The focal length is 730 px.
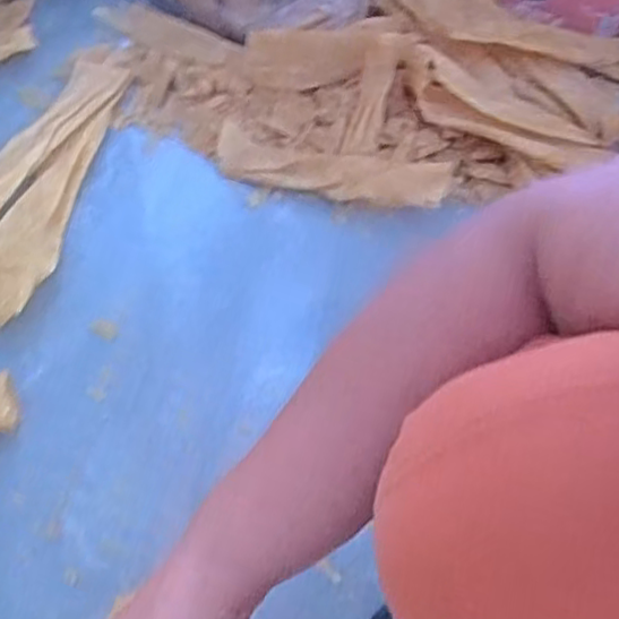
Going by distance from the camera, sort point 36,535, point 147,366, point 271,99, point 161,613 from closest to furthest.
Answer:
1. point 161,613
2. point 36,535
3. point 147,366
4. point 271,99

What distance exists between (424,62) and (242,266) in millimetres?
339

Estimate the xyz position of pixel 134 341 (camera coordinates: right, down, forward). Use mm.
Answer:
(-184, 32, 749)

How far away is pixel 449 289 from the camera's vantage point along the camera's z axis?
31.9 centimetres

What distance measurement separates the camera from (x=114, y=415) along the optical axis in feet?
2.286

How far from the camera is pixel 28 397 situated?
27.38 inches

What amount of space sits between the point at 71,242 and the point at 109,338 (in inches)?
5.32

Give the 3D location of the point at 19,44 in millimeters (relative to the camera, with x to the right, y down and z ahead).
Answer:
(-393, -359, 932)

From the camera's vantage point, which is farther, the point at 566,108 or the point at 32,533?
the point at 566,108

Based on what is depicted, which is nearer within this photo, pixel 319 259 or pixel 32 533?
pixel 32 533

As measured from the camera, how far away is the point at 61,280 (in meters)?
0.771

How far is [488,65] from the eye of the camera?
3.048ft

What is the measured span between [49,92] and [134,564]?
24.86 inches

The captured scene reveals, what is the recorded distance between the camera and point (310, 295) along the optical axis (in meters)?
0.781

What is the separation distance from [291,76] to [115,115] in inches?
9.15

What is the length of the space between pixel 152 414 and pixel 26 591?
0.183 metres

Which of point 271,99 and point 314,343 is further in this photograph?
point 271,99

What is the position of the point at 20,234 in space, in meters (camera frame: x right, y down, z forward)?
(-0.322, -0.083, 0.783)

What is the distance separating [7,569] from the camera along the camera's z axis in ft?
1.993

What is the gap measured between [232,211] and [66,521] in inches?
15.01

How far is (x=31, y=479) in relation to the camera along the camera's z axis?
0.654 meters

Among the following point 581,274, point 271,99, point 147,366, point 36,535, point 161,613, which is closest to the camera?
point 581,274

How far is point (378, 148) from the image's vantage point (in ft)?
2.903
